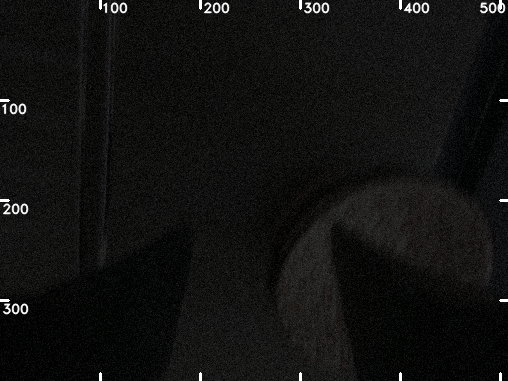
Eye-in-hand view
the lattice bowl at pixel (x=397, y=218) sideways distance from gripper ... Right: 3.4 inches
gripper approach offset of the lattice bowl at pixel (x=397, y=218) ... 1.2 inches
